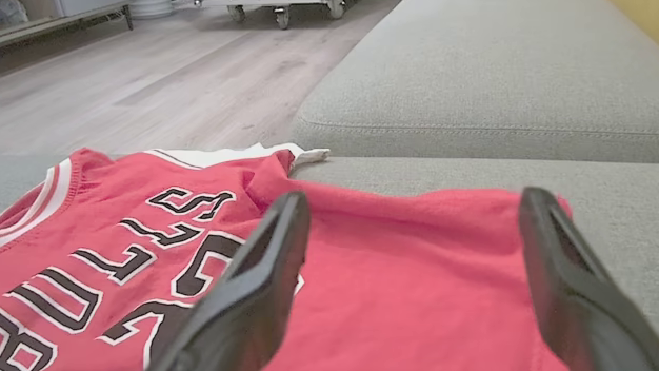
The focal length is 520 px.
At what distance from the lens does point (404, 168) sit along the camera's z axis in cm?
42.6

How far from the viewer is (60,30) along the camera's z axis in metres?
3.118

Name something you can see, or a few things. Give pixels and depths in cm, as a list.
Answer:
- garment (406, 334): 24.0 cm

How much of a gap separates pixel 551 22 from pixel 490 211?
74.9 centimetres

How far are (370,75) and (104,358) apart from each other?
0.545 m

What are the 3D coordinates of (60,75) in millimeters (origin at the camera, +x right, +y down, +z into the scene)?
(-1086, -452, 2271)

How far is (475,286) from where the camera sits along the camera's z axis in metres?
0.255

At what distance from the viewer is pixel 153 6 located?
3.248 meters

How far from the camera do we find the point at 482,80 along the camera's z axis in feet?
2.135

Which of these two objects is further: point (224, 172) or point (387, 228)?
point (224, 172)

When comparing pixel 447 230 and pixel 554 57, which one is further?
pixel 554 57

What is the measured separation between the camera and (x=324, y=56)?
220.6 centimetres

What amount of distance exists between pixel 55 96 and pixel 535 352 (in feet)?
7.033

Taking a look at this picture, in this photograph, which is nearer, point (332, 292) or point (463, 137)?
point (332, 292)

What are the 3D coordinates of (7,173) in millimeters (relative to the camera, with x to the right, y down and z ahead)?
(-288, -12, 511)

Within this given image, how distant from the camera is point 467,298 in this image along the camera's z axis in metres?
0.249

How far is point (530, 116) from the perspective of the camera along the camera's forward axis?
22.85 inches

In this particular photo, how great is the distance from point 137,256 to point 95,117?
161.1cm
